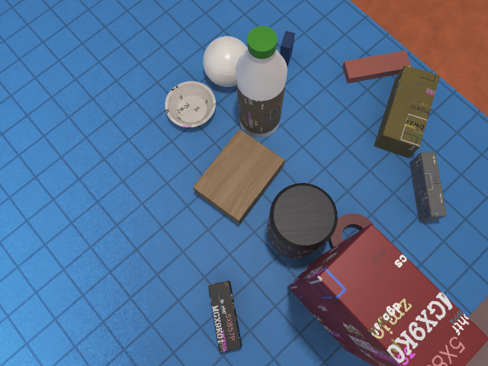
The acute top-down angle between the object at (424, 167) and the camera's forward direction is 3°.
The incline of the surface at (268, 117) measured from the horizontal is 90°.
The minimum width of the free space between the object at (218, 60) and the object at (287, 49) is 4.2 cm.
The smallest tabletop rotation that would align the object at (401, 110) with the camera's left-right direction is 69°.
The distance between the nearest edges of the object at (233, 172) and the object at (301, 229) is 2.7 cm.
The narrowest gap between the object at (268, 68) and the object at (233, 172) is 1.0 cm.
